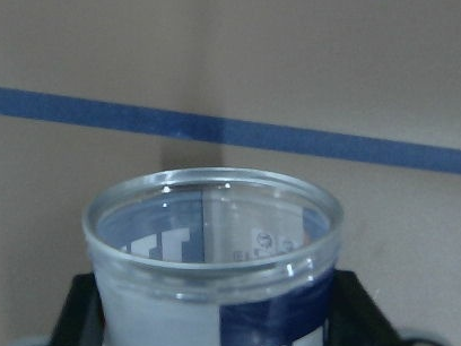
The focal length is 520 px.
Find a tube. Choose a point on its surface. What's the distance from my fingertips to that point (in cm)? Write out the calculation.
Where the fingertips would meet: at (212, 300), depth: about 16.0 cm
Tube: at (214, 227), depth: about 18.1 cm
Forward = object depth - fingertip depth = 18.1 - 16.0 = 2.1 cm
Right of the fingertips: about 0.2 cm
Down from the fingertips: about -1.7 cm
Distance = sqrt(forward^2 + right^2 + down^2) = sqrt(2.1^2 + 0.2^2 + (-1.7)^2) = 2.7 cm
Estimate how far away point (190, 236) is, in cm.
18.0
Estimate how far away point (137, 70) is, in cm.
19.2
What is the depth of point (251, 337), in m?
0.125
